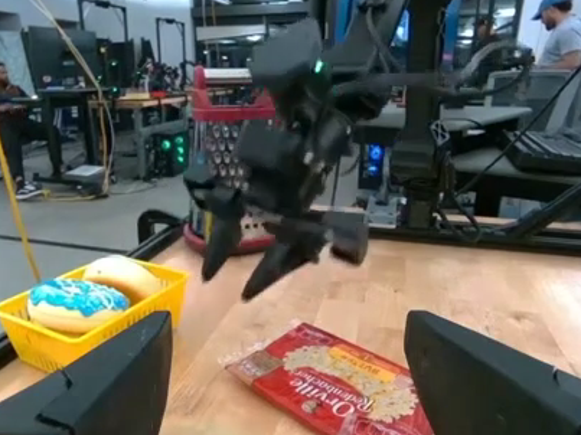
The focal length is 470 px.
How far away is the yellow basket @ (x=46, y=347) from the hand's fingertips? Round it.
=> 33 centimetres
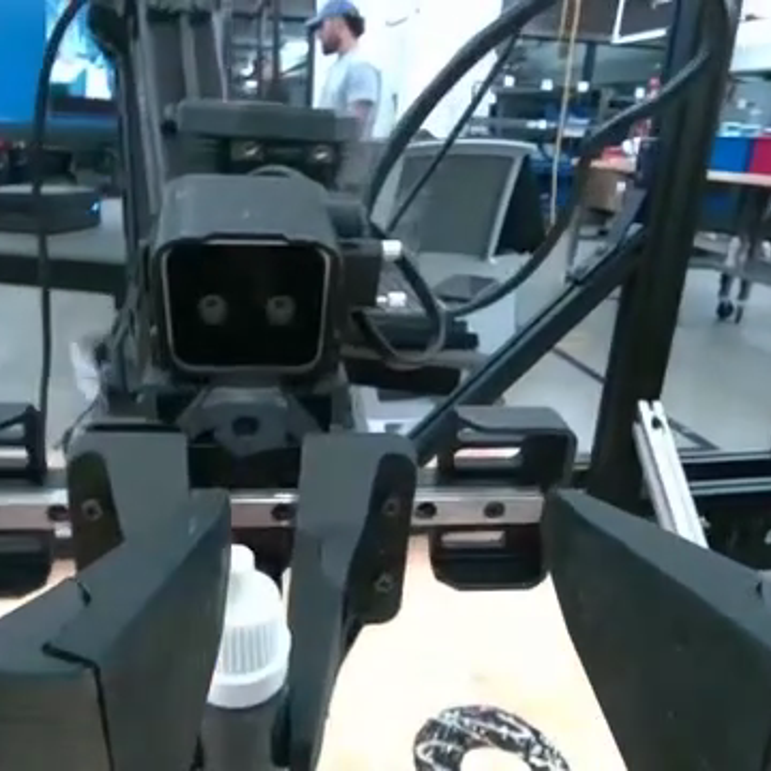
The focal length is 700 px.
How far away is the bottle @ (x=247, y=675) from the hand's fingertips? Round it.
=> 4 centimetres
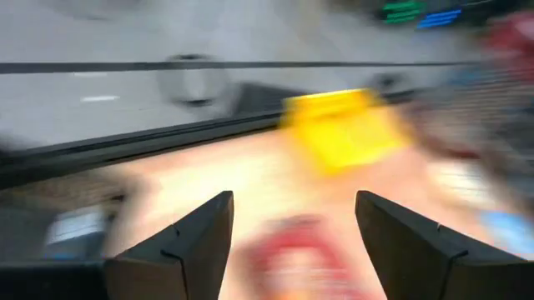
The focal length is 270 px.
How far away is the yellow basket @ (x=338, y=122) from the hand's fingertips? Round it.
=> 35 centimetres
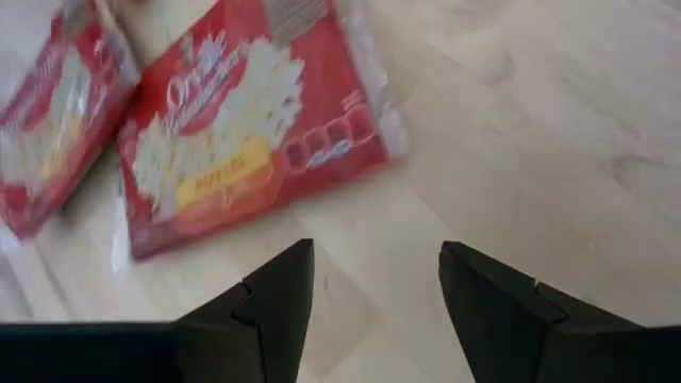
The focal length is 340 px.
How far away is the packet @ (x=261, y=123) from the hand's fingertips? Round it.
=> 8 centimetres
